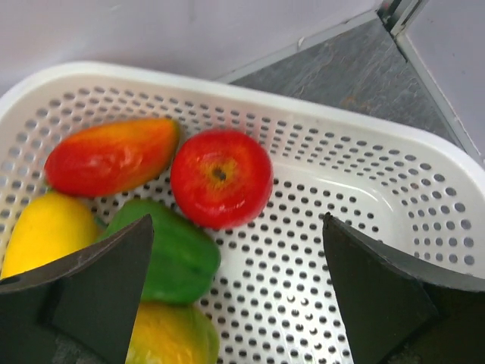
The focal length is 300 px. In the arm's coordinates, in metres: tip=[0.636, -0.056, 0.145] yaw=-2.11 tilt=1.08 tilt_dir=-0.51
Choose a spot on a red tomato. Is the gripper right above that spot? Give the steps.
Red tomato: at (220, 178)
Going straight down, the gripper lands at: (244, 235)
Error right in the image ≈ -0.014 m
Error up in the image ≈ 0.036 m
Image right, in the arm's axes = (cos(yaw), sin(yaw)) = (cos(-2.11), sin(-2.11)) = (-0.513, -0.858)
Image up, in the arm's axes = (-sin(yaw), cos(yaw)) = (0.858, -0.513)
Move = error right × image right + error up × image up = -0.014 × (-0.513, -0.858) + 0.036 × (0.858, -0.513) = (0.038, -0.006) m
Target = tip + move = (0.636, -0.056) + (0.038, -0.006) = (0.674, -0.062) m
Distance to move = √(0.038² + (-0.006)²) = 0.038 m
Lined up (within 0.02 m)? 0.038 ≥ 0.02, so no
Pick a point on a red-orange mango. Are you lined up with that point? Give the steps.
Red-orange mango: at (109, 155)
Going straight down, the gripper lands at: (244, 235)
Error right in the image ≈ -0.101 m
Error up in the image ≈ 0.057 m
Image right, in the arm's axes = (cos(yaw), sin(yaw)) = (cos(-2.11), sin(-2.11)) = (-0.513, -0.858)
Image up, in the arm's axes = (-sin(yaw), cos(yaw)) = (0.858, -0.513)
Move = error right × image right + error up × image up = -0.101 × (-0.513, -0.858) + 0.057 × (0.858, -0.513) = (0.101, 0.057) m
Target = tip + move = (0.636, -0.056) + (0.101, 0.057) = (0.737, 0.001) m
Distance to move = √(0.101² + 0.057²) = 0.116 m
Lined up (within 0.02 m)? 0.116 ≥ 0.02, so no
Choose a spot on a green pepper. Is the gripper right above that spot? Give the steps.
Green pepper: at (171, 258)
Going straight down, the gripper lands at: (244, 235)
Error right in the image ≈ -0.051 m
Error up in the image ≈ -0.019 m
Image right, in the arm's axes = (cos(yaw), sin(yaw)) = (cos(-2.11), sin(-2.11)) = (-0.513, -0.858)
Image up, in the arm's axes = (-sin(yaw), cos(yaw)) = (0.858, -0.513)
Move = error right × image right + error up × image up = -0.051 × (-0.513, -0.858) + (-0.019) × (0.858, -0.513) = (0.010, 0.054) m
Target = tip + move = (0.636, -0.056) + (0.010, 0.054) = (0.646, -0.002) m
Distance to move = √(0.010² + 0.054²) = 0.055 m
Lined up (within 0.02 m)? 0.055 ≥ 0.02, so no
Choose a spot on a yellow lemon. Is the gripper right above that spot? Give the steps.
Yellow lemon: at (41, 230)
Going straight down, the gripper lands at: (244, 235)
Error right in the image ≈ -0.149 m
Error up in the image ≈ 0.000 m
Image right, in the arm's axes = (cos(yaw), sin(yaw)) = (cos(-2.11), sin(-2.11)) = (-0.513, -0.858)
Image up, in the arm's axes = (-sin(yaw), cos(yaw)) = (0.858, -0.513)
Move = error right × image right + error up × image up = -0.149 × (-0.513, -0.858) + 0.000 × (0.858, -0.513) = (0.076, 0.128) m
Target = tip + move = (0.636, -0.056) + (0.076, 0.128) = (0.712, 0.072) m
Distance to move = √(0.076² + 0.128²) = 0.149 m
Lined up (within 0.02 m)? 0.149 ≥ 0.02, so no
